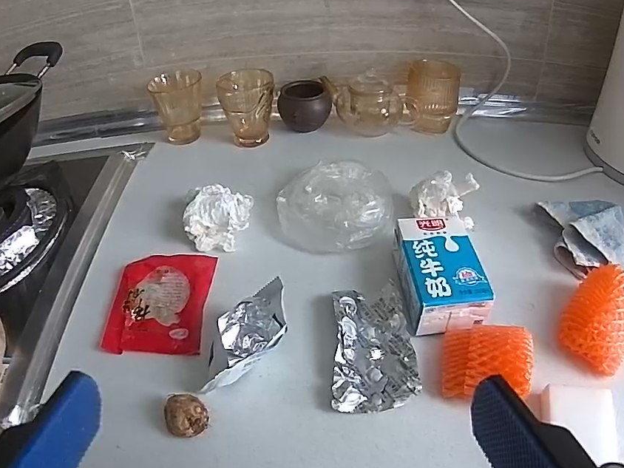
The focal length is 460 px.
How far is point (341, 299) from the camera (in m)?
0.393
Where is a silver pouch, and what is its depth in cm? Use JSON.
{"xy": [250, 331], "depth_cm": 35.7}
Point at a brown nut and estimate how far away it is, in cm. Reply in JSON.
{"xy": [185, 415], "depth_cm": 30.8}
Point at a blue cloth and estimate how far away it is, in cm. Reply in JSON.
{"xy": [588, 227], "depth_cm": 39.8}
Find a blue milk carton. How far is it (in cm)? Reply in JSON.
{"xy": [442, 275], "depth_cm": 35.7}
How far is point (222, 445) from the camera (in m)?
0.314
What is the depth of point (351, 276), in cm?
42.1
